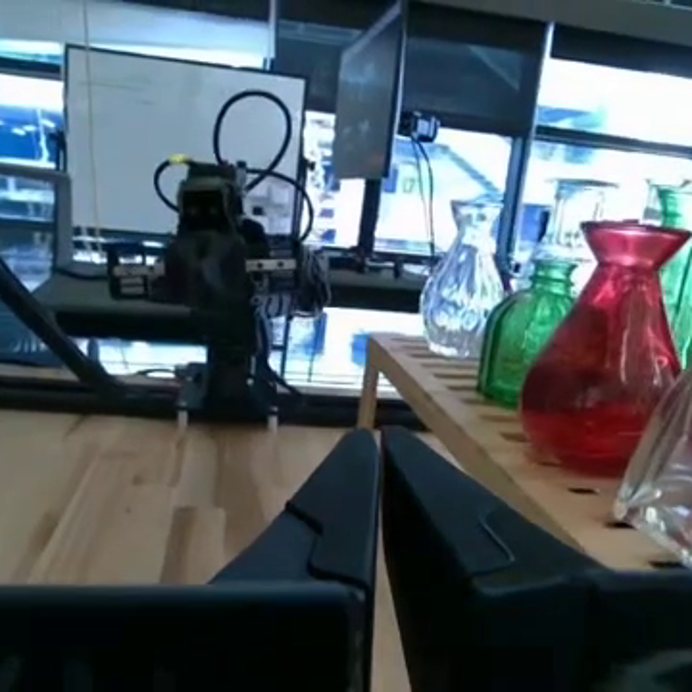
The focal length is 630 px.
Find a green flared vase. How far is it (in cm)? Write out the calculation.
Pixel: (523, 320)
Opposite edges: (485, 394), (559, 259)
Size in pixels = √((559 - 485)² + (394 - 259)²) = 154 px
True size ≈ 8.6 cm
Depth = focal length · true size / size in pixels = 630 · 8.6 / 154 = 35.2 cm
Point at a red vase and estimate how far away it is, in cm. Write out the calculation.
Pixel: (604, 371)
Opposite edges: (568, 465), (657, 228)
Size in pixels = √((657 - 568)² + (465 - 228)²) = 253 px
True size ≈ 10.3 cm
Depth = focal length · true size / size in pixels = 630 · 10.3 / 253 = 25.6 cm
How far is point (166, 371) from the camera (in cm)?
91.4
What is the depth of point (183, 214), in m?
0.604
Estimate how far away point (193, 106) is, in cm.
315.8
